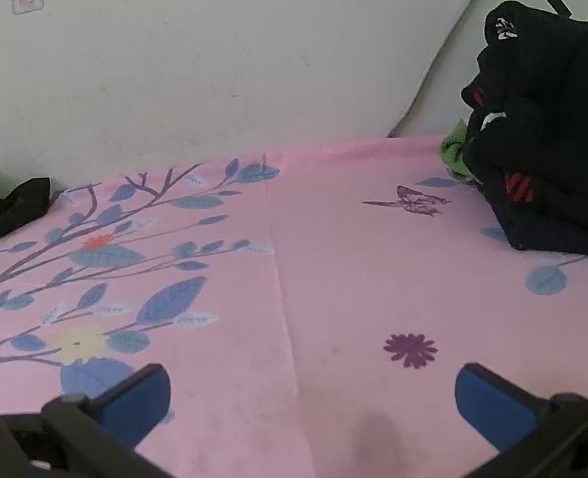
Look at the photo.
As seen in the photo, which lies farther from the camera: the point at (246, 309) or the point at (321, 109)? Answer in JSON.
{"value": "point at (321, 109)"}
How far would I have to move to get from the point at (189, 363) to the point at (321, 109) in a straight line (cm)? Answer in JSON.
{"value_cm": 31.1}
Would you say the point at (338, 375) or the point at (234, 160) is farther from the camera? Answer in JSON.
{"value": "point at (234, 160)"}
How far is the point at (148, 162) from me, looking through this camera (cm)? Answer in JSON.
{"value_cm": 43.7}
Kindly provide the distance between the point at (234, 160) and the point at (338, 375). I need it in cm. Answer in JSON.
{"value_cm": 29.7}
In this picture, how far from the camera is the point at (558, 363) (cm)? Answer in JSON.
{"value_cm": 19.4}
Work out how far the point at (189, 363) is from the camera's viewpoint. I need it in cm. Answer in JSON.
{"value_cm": 21.3}
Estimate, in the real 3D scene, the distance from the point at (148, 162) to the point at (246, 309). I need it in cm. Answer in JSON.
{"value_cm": 24.6}
